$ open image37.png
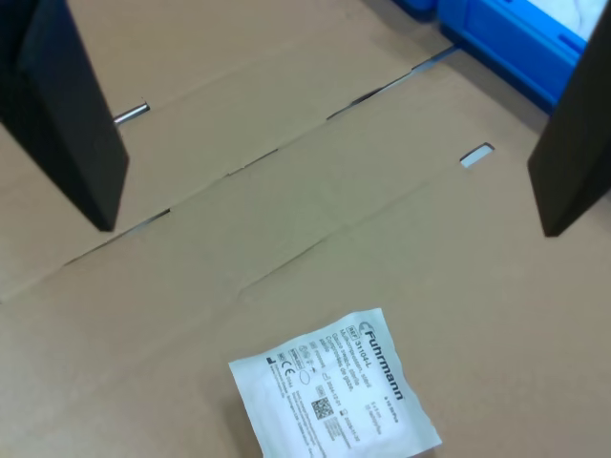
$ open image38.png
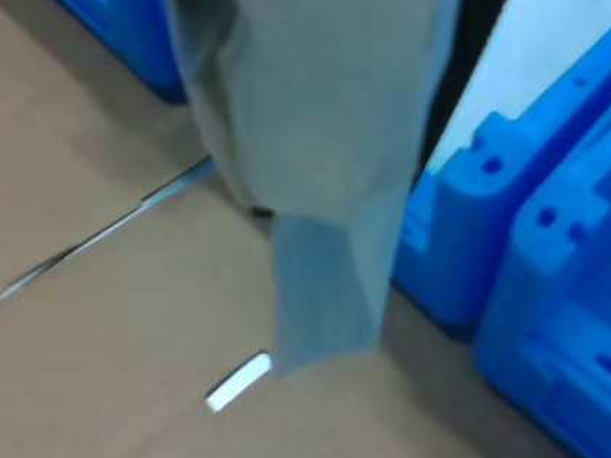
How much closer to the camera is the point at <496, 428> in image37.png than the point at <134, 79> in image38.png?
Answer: 9.3 centimetres
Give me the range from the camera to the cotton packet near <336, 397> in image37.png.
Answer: 27.4 centimetres
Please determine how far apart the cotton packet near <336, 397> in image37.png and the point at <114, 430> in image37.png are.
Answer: 10.8 centimetres
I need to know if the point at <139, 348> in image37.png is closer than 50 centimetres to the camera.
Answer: yes
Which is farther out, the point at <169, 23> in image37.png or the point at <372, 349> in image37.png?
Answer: the point at <169, 23> in image37.png
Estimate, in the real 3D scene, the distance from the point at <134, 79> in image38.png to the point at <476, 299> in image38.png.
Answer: 18.4 centimetres
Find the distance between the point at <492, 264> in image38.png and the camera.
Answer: 27.0 centimetres
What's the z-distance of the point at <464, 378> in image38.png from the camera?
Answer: 31.2 centimetres
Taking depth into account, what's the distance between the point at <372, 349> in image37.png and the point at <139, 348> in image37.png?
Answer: 12.2 centimetres
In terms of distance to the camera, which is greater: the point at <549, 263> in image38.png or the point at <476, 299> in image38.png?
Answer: the point at <476, 299> in image38.png
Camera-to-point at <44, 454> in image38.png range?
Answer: 29.0 centimetres
